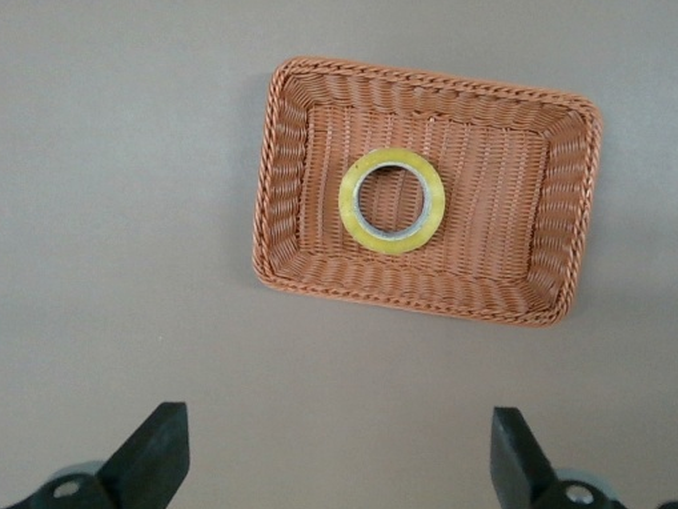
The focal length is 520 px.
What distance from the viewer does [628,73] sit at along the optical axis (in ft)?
1.79

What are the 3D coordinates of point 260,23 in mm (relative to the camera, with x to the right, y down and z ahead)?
(-88, -260, 578)

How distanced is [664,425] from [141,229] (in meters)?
0.66

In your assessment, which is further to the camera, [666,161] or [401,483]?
[401,483]

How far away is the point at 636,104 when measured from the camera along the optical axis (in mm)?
549

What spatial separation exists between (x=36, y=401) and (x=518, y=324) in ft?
1.93

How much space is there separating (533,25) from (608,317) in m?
0.34

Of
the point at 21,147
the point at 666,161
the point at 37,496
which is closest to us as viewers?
the point at 37,496

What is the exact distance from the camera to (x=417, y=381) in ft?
2.02

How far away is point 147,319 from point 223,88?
0.29 m

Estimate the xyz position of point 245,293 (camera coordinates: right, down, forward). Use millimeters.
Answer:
(-109, 46, 622)

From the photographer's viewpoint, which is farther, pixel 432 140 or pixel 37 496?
pixel 432 140

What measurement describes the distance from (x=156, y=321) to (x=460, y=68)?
18.20 inches

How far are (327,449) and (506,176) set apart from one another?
39.0cm

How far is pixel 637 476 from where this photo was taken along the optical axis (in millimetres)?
599

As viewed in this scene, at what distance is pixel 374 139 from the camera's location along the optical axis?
58.4 centimetres

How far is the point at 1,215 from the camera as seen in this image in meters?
0.64

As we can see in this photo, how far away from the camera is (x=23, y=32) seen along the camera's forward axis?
60.6 centimetres

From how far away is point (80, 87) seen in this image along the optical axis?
60.8 centimetres

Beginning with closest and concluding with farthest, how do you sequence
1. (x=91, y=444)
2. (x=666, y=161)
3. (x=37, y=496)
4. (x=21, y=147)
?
(x=37, y=496) → (x=666, y=161) → (x=21, y=147) → (x=91, y=444)

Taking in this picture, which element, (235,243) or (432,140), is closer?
(432,140)

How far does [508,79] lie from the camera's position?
22.02 inches

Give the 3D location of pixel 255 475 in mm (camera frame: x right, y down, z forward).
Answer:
(-102, 271, 650)
